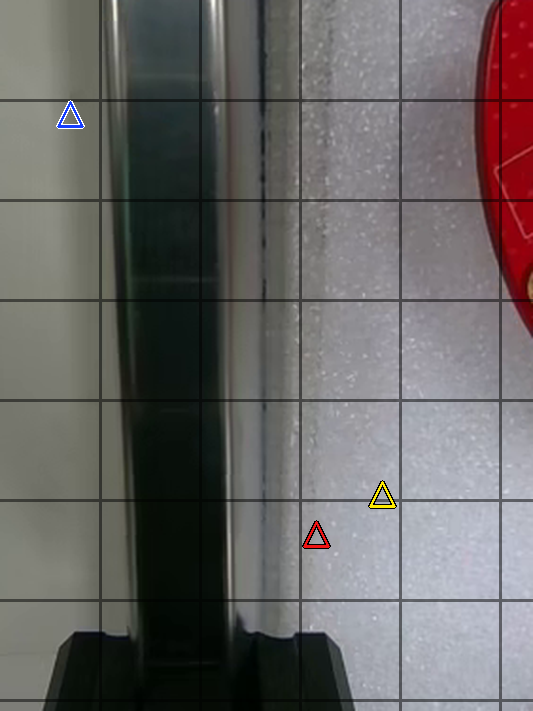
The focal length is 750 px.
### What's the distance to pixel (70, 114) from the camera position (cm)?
approximately 9.3 centimetres

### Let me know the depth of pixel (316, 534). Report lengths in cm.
approximately 11.3 centimetres

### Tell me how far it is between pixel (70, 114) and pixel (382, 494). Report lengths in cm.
approximately 6.9 centimetres

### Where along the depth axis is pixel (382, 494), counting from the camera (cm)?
approximately 11.3 centimetres

